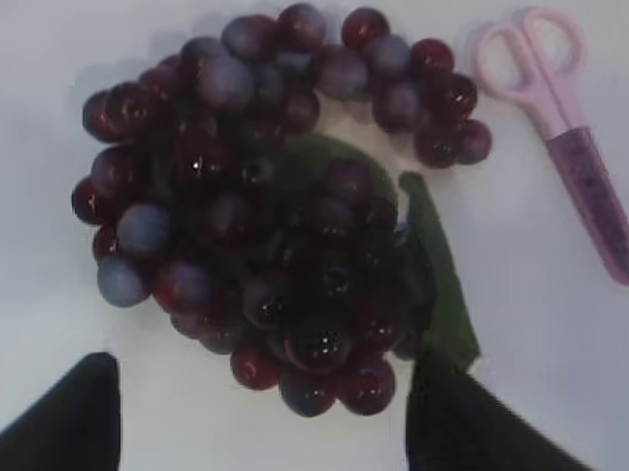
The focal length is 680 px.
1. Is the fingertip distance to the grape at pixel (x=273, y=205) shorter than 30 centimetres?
Yes
